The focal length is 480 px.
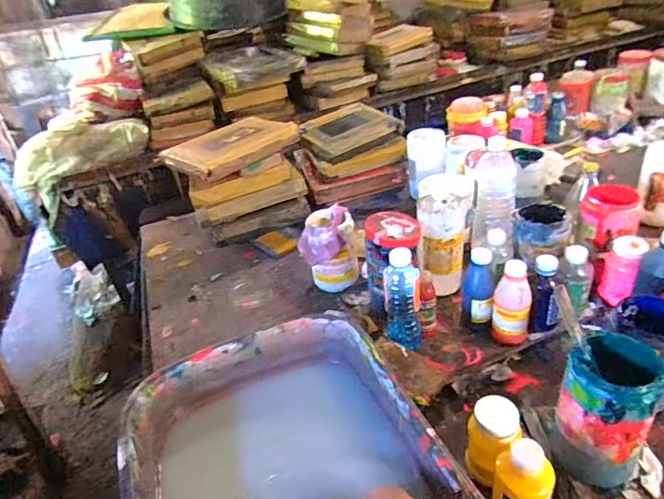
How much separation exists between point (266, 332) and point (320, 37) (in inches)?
59.60

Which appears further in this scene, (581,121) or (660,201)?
(581,121)

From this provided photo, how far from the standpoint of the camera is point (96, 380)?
6.729ft

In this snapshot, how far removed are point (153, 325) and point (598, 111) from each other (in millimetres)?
1397

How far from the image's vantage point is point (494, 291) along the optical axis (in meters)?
0.784

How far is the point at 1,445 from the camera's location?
1.938 meters

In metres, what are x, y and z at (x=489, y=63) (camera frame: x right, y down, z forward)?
(0.695, -0.821, 2.108)

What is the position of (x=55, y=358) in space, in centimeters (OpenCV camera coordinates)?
(-132.8, 52.4, 229.1)

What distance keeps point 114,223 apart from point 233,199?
0.932m

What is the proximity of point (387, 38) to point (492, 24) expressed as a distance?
51.0 cm

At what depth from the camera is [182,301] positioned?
40.23 inches

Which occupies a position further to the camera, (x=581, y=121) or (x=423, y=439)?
(x=581, y=121)

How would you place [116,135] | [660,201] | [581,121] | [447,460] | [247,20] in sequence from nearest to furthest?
[447,460] → [660,201] → [581,121] → [116,135] → [247,20]

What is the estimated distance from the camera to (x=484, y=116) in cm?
142.1

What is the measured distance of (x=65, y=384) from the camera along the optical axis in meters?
2.109

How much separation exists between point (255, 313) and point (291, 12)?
1.394 metres

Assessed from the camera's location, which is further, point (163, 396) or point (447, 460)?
point (163, 396)

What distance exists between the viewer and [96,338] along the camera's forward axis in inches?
82.61

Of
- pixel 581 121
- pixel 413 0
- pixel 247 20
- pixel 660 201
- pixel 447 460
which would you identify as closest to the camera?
pixel 447 460

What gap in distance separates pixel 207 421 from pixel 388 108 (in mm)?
1686

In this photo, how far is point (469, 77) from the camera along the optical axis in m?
2.130

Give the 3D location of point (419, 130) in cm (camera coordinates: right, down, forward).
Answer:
(22.8, -30.9, 124.0)

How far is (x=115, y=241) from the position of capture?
1.890m
